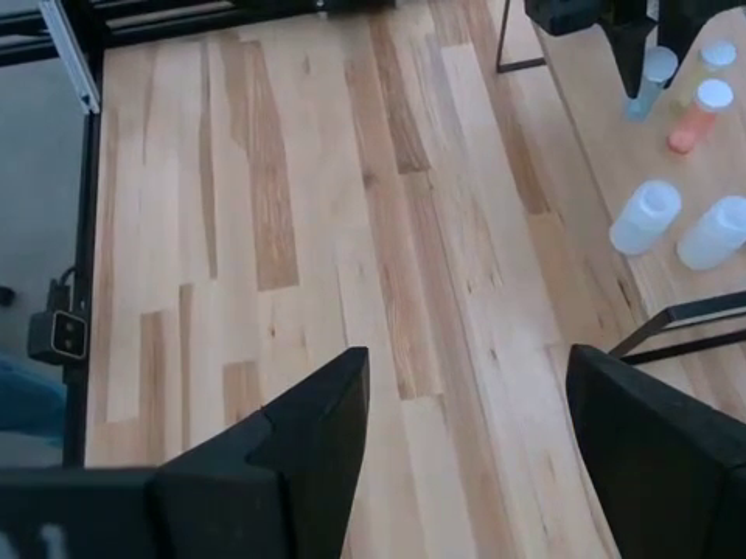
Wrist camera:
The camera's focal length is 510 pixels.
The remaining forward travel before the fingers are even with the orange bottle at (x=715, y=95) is 31 centimetres.
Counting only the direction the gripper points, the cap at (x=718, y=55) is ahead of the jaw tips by 34 centimetres.
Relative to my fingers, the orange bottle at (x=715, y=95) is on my right.
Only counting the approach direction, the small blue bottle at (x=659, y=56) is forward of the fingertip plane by 33 centimetres.
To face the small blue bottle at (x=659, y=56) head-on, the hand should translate 17 centimetres to the right and 8 centimetres up.
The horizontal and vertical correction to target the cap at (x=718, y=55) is 22 centimetres to the right and 9 centimetres up.
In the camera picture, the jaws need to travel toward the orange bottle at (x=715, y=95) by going up.
